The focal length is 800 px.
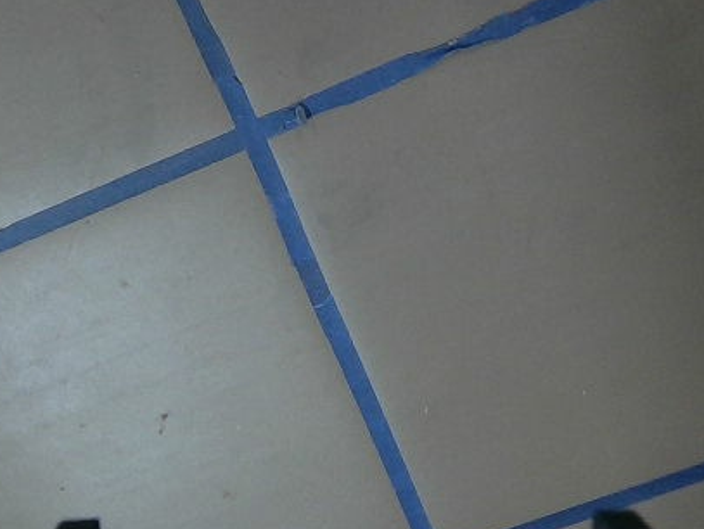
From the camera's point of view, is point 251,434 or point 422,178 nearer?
point 422,178

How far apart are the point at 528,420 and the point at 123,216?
0.214 meters

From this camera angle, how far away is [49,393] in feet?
1.234

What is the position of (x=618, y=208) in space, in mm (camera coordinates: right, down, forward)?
(116, -25, 364)

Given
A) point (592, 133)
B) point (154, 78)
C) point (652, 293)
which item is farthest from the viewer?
point (652, 293)

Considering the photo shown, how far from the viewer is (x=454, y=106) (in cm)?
34.3

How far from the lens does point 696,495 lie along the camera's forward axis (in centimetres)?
41.9

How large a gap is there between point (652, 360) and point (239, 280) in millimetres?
197

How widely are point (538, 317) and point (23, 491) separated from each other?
0.873 ft

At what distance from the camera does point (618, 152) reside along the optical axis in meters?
0.355

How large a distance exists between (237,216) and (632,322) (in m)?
0.187

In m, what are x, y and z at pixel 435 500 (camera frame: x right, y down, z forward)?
(0.041, 0.118, 0.410)

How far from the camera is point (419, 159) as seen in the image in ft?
1.147

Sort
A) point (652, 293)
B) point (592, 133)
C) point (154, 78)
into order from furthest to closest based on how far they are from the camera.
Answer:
point (652, 293) → point (592, 133) → point (154, 78)

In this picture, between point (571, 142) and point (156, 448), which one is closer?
point (571, 142)

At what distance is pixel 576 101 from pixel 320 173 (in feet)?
0.366

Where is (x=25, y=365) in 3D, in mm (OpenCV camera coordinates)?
(-154, 48, 370)

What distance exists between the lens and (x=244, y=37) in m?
0.327

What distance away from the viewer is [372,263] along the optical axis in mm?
365

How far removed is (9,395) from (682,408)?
32.2cm

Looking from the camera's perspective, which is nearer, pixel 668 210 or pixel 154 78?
pixel 154 78

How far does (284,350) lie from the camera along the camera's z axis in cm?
37.7

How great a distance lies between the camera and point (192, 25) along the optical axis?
0.324 metres
